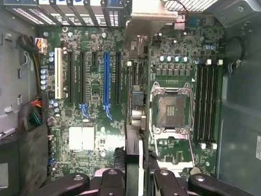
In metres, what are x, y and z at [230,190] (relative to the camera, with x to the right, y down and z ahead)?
(0.044, 0.041, 0.091)

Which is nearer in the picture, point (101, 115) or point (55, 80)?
point (55, 80)

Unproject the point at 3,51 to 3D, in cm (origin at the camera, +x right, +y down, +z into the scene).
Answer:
(-16.1, -5.9, 25.1)

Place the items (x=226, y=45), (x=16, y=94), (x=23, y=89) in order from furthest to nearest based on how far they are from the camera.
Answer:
(x=226, y=45) > (x=23, y=89) > (x=16, y=94)

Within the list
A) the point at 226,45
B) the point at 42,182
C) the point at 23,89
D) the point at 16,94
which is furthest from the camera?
the point at 226,45

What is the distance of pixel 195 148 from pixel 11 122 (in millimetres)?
305

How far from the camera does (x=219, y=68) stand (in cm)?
35.9

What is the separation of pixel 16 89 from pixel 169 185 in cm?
26.8

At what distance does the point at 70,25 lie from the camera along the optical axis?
13.45 inches

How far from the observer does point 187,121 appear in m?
0.370

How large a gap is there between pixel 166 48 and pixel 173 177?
284 mm

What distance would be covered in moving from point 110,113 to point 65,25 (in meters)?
0.170

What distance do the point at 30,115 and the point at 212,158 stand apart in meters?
0.326

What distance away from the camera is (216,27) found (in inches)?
13.97

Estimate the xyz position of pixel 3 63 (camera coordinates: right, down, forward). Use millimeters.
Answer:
(-161, -44, 251)

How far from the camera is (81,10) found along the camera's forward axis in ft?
0.860

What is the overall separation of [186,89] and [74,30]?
220 millimetres

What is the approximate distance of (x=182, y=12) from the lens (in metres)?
0.314

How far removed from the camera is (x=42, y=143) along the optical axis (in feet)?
1.041

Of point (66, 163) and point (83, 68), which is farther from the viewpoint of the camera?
point (66, 163)

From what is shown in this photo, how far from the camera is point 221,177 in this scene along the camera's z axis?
366 millimetres

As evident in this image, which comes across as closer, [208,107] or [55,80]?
[55,80]

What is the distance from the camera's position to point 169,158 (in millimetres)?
378
